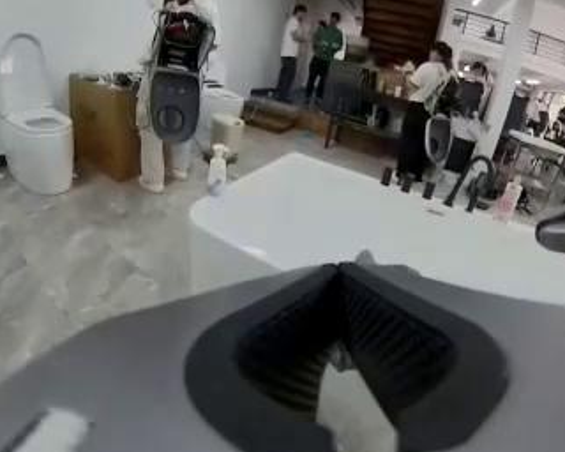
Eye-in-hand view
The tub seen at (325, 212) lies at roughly 0.9 metres from the camera.
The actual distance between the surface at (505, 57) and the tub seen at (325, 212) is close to 3.3 metres.
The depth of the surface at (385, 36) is 3.6 metres.
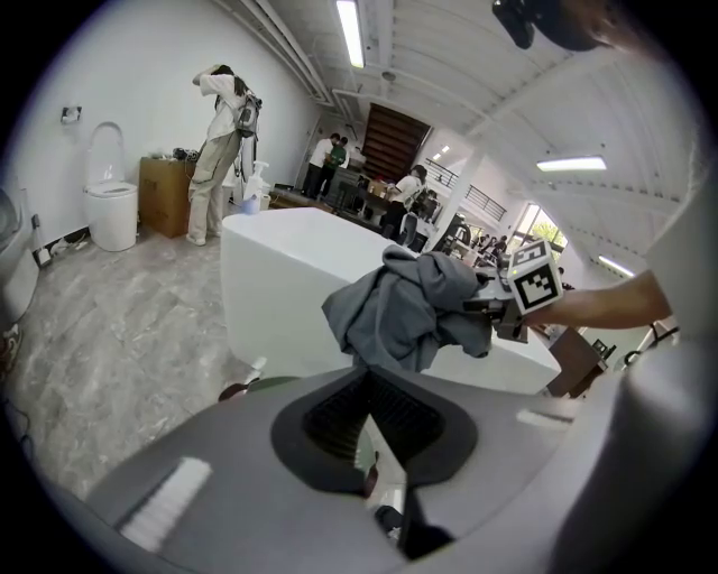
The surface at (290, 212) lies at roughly 0.7 metres from the camera.
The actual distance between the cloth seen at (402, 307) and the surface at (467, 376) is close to 0.4 metres.
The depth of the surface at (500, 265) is 0.2 metres.
